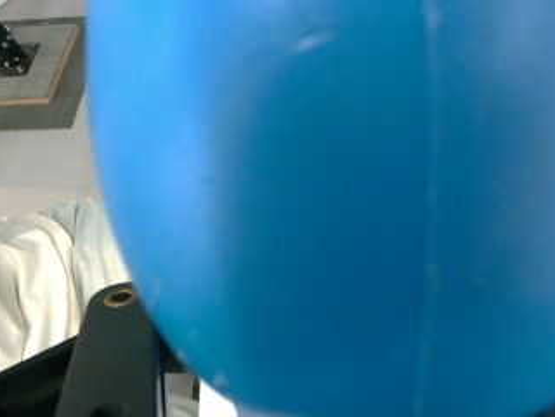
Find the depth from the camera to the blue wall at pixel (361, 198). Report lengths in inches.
1.9 inches
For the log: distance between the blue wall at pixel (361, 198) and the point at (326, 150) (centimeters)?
0.8 centimeters
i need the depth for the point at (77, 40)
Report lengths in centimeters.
141.8 centimeters
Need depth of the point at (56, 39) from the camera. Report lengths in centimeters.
140.0 centimeters
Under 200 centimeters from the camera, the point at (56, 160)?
Yes
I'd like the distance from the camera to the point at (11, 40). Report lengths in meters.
1.315 meters
